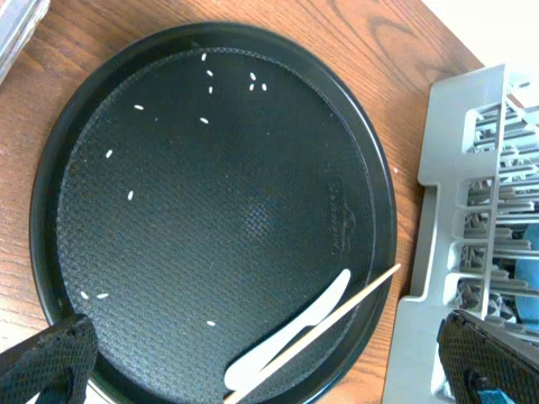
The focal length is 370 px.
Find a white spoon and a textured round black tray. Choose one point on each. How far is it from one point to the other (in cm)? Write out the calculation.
White spoon: pixel (249, 364), depth ≈ 32.5 cm
Textured round black tray: pixel (212, 198), depth ≈ 32.1 cm
Difference across the image ≈ 15.2 cm
Depth difference = 32.5 − 32.1 = 0.4 cm
Straight-line distance = √(difference across the image² + depth difference²) = √(15.2² + 0.4²) = 15.2 cm
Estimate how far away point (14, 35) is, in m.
0.209
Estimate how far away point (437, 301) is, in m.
0.416
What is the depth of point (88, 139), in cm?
26.9
